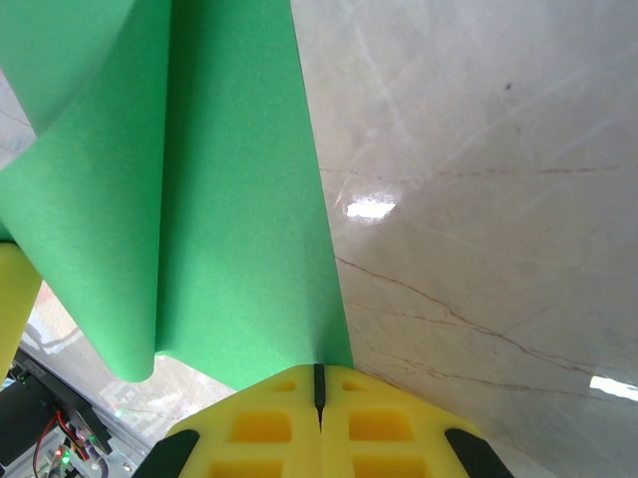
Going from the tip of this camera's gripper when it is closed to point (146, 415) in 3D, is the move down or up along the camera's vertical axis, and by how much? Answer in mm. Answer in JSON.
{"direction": "down", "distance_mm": 69}

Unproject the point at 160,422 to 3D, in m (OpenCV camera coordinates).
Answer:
(-0.086, 0.102, 0.217)

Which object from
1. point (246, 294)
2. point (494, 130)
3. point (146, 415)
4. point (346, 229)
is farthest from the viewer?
point (146, 415)

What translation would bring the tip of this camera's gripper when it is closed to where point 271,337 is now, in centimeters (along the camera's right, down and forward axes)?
(-1.2, -1.1, 0.5)

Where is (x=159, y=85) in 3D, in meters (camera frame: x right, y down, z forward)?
(-0.027, -0.027, 0.067)

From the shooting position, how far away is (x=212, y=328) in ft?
0.370

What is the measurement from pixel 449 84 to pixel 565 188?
0.018 m

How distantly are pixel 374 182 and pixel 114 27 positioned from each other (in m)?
0.057

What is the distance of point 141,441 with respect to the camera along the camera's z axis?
288 millimetres

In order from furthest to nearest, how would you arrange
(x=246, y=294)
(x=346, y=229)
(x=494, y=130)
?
(x=246, y=294), (x=346, y=229), (x=494, y=130)

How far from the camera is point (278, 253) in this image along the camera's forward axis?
0.260ft

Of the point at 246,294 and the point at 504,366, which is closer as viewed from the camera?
the point at 504,366

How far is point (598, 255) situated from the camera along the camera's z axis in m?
0.046

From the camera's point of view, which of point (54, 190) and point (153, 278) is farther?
point (153, 278)

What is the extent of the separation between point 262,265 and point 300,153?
0.030 m

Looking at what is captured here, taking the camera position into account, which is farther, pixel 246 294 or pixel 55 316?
pixel 55 316

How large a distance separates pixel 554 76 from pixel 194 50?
52 mm

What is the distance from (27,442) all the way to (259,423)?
42.8 centimetres

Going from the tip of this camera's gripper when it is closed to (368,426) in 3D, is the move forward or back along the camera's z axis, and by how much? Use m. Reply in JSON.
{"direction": "back", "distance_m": 0.021}

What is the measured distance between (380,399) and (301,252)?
3.1cm

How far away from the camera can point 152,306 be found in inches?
4.52

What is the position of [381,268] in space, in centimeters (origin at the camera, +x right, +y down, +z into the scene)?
(1.1, 0.5, 6.7)

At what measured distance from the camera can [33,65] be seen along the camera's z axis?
0.095 m

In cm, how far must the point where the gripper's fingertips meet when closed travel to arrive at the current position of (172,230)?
5.2

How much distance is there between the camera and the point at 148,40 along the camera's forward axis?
0.061 metres

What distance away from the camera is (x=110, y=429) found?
1.134 feet

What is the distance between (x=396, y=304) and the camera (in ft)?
0.226
